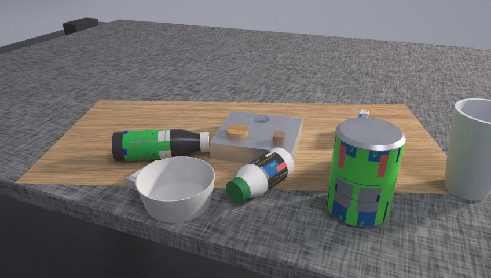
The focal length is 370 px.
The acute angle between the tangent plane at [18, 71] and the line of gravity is 90°.
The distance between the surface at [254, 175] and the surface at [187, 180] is 0.105 metres.
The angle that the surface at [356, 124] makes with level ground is 0°.
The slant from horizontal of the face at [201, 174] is 78°.
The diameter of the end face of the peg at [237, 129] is 0.033 metres.
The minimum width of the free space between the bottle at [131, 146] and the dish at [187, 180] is 0.044 metres.
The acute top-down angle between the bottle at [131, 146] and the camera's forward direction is 85°.
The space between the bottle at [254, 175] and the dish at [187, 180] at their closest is 0.015 metres.
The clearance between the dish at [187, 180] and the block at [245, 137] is 0.060 metres.
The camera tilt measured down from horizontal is 29°.
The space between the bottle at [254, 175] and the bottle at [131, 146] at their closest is 0.084 metres.
